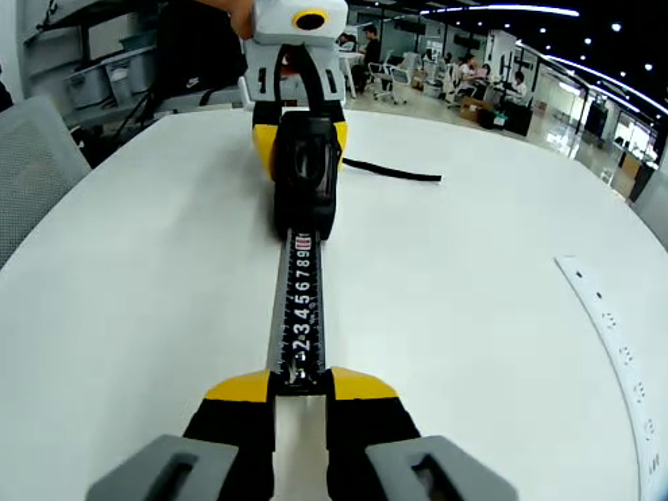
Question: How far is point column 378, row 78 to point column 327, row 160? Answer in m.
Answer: approximately 4.775 meters

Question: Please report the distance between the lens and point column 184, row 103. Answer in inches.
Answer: approximately 33.3 inches

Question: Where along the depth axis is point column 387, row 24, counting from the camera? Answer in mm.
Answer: approximately 4436 millimeters

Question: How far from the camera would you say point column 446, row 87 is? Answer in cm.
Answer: approximately 427.0 centimeters

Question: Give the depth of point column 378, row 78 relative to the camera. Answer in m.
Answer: approximately 4.033 meters

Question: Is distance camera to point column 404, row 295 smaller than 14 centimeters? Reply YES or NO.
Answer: NO

